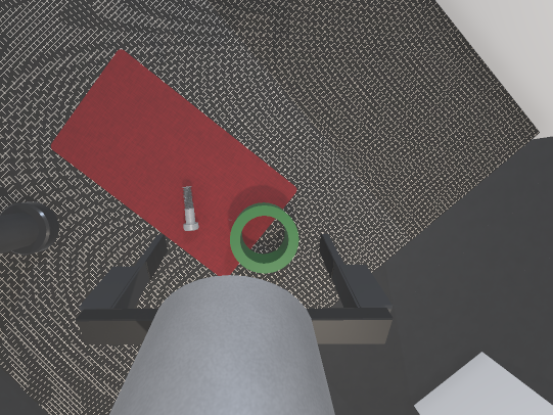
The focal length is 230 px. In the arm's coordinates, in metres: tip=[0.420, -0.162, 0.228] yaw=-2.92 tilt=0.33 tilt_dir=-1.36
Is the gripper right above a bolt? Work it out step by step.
Bolt: at (189, 211)
Spot straight below the gripper: (251, 204)
Offset right in the picture: about -0.102 m
Offset up in the picture: about -0.008 m
Picture right, in the arm's axes = (cos(yaw), sin(yaw)) = (cos(-2.92), sin(-2.92)) = (-0.976, -0.220)
Picture up, in the arm's axes = (-sin(yaw), cos(yaw)) = (0.220, -0.976)
Move = offset right * picture right + offset up * picture up = -0.102 * (-0.976, -0.220) + (-0.008) * (0.220, -0.976) = (0.098, 0.030) m
New position = tip + move = (0.420, -0.162) + (0.098, 0.030) = (0.518, -0.132) m
Distance to move = sqrt(0.098^2 + 0.030^2) = 0.102 m
Lined up (within 0.02 m)? 0.102 >= 0.02, so no
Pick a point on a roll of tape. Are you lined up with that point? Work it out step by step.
Roll of tape: at (264, 259)
Spot straight below the gripper: (251, 204)
Offset right in the picture: about 0.021 m
Offset up in the picture: about -0.089 m
Picture right, in the arm's axes = (cos(yaw), sin(yaw)) = (cos(-2.92), sin(-2.92)) = (-0.976, -0.220)
Picture up, in the arm's axes = (-sin(yaw), cos(yaw)) = (0.220, -0.976)
Move = offset right * picture right + offset up * picture up = 0.021 * (-0.976, -0.220) + (-0.089) * (0.220, -0.976) = (-0.040, 0.082) m
New position = tip + move = (0.420, -0.162) + (-0.040, 0.082) = (0.380, -0.080) m
Distance to move = sqrt((-0.040)^2 + 0.082^2) = 0.091 m
Lined up (within 0.02 m)? 0.091 >= 0.02, so no
